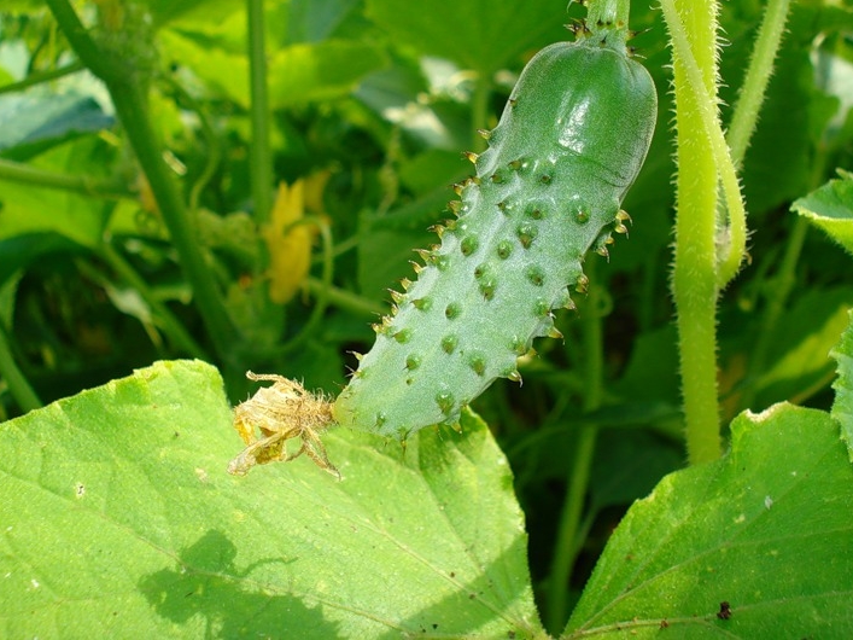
distance from camera to the yellow flower at (287,244) = 43.6 cm
object width the spiky cucumber at (510,242) = 2.7 cm
measured depth of the spiky cucumber at (510,242) = 28.3 cm
larger in reality the spiky cucumber at (510,242) or the yellow flower at (287,244) = The spiky cucumber
estimated 3D distance, the yellow flower at (287,244) to the hairy stem at (694,176) = 15.3 cm
